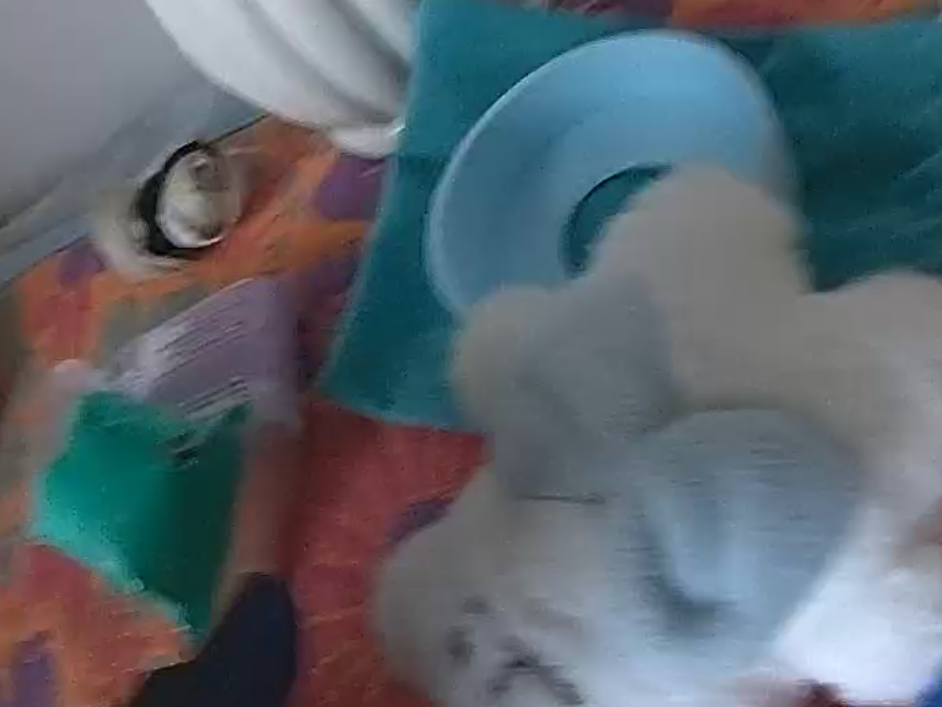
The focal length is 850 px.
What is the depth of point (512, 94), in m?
0.163
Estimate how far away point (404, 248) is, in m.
0.176
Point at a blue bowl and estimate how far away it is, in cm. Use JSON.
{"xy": [598, 162], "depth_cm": 16.9}
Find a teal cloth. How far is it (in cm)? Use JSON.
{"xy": [887, 121], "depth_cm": 14.0}
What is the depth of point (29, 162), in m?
0.340
